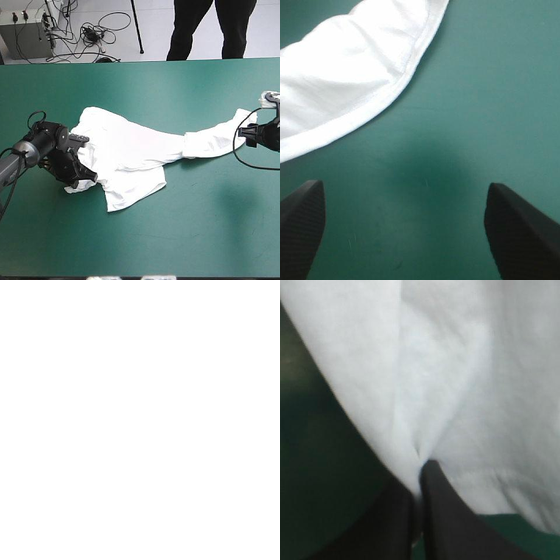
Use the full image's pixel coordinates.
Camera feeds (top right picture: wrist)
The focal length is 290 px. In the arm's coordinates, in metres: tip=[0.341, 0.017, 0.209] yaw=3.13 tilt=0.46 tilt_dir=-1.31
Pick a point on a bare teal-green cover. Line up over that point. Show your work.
Bare teal-green cover: pixel (497, 87)
Going straight down, the gripper lands at: (422, 176)
Gap right in the picture ≈ 0.062 m
Gap up in the picture ≈ 0.078 m
Picture right, in the arm's axes = (cos(yaw), sin(yaw)) = (cos(3.13), sin(3.13)) = (-1.000, 0.012)
Picture up, in the arm's axes = (-sin(yaw), cos(yaw)) = (-0.012, -1.000)
Move = gap right × picture right + gap up × picture up = 0.062 × (-1.000, 0.012) + 0.078 × (-0.012, -1.000) = (-0.063, -0.077) m
Target = tip + move = (0.341, 0.017) + (-0.063, -0.077) = (0.278, -0.060) m
Length of the move = √((-0.063)² + (-0.077)²) = 0.099 m
Already lined up (within 0.02 m)? 0.099 ≥ 0.02, so no
